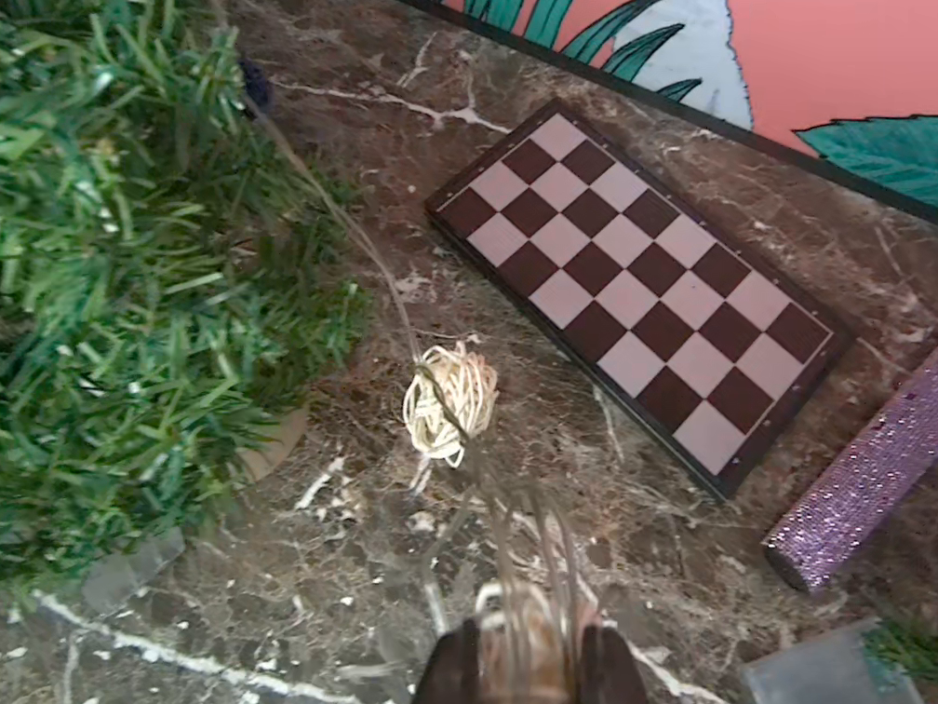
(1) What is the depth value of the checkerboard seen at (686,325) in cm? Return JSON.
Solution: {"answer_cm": 41.9}
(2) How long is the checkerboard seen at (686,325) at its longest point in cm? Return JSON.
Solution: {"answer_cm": 27.8}
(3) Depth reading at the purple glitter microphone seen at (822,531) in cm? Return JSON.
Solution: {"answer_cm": 35.8}
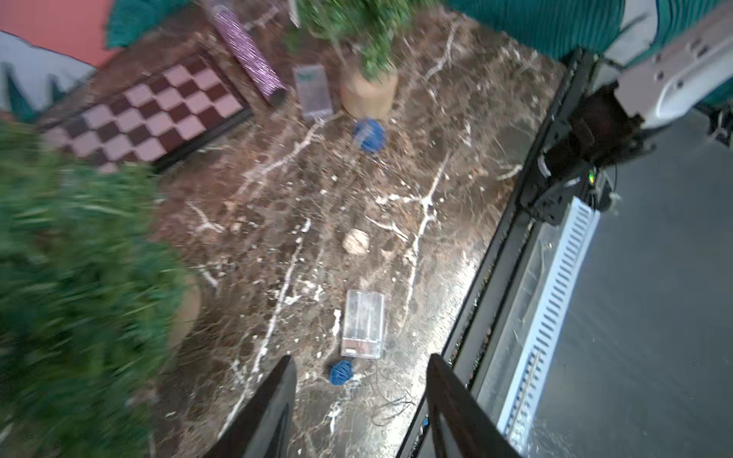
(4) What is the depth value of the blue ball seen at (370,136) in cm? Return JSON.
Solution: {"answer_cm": 44.1}
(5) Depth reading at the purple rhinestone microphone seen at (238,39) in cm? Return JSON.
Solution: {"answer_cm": 44.7}
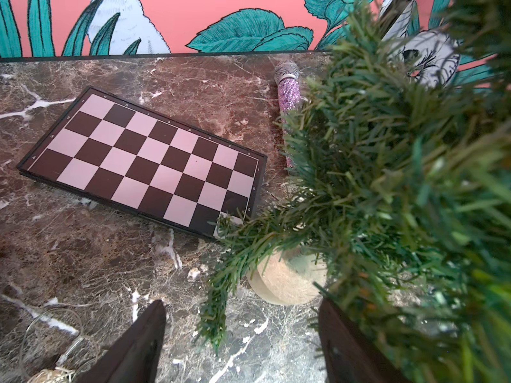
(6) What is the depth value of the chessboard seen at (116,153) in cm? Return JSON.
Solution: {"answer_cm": 28.1}
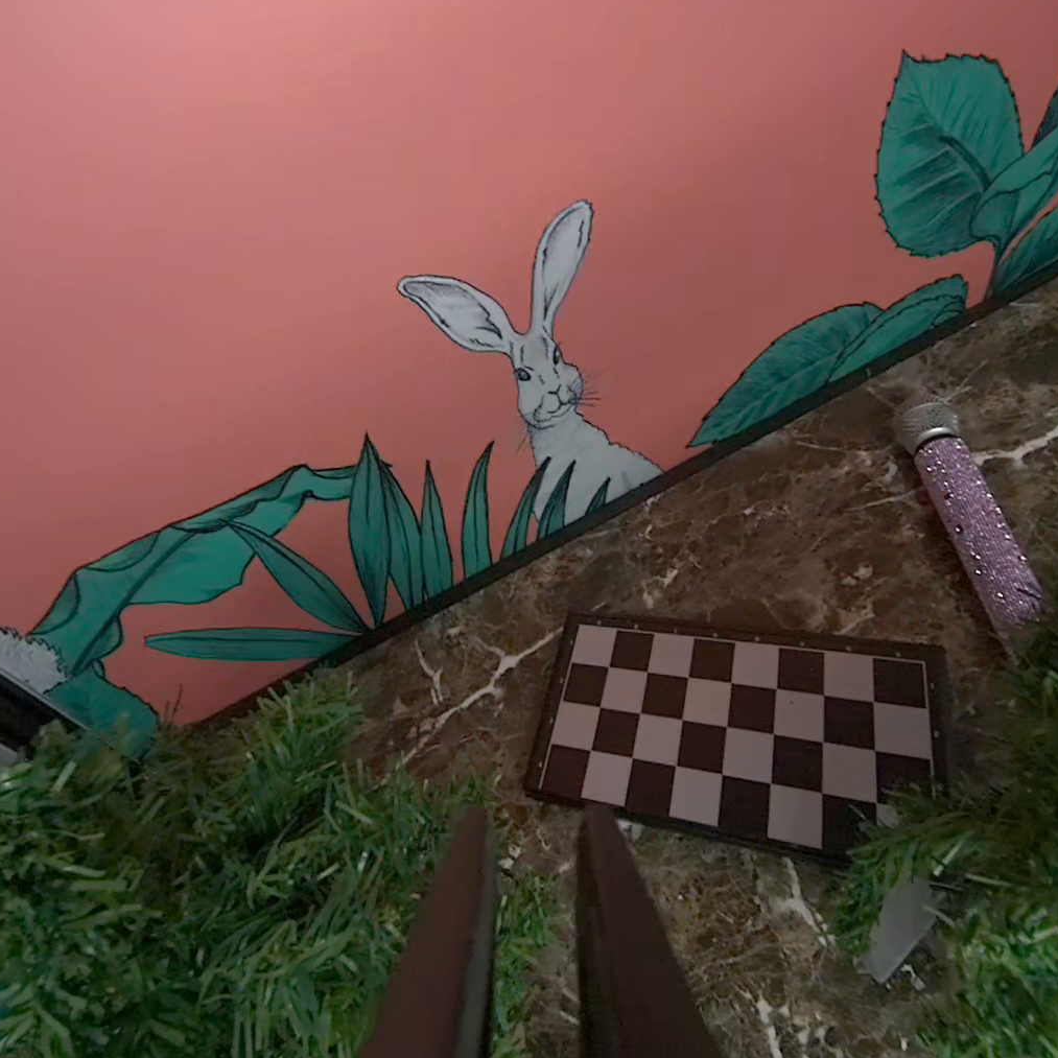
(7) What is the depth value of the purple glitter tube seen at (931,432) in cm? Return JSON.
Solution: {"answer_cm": 60.1}
